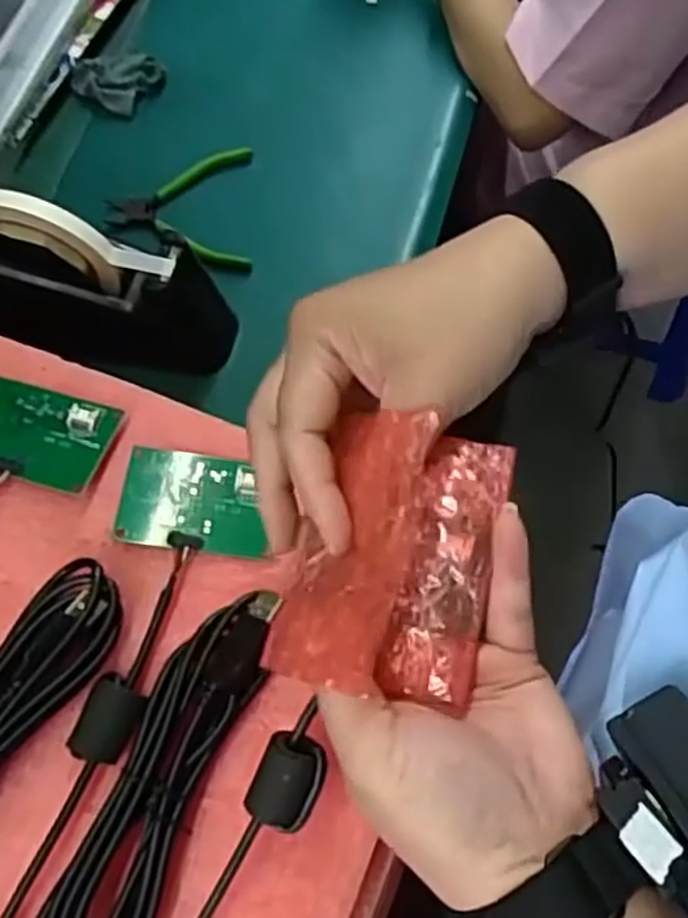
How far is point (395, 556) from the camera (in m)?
0.271
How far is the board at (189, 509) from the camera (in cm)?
38.0
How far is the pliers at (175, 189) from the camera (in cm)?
66.8
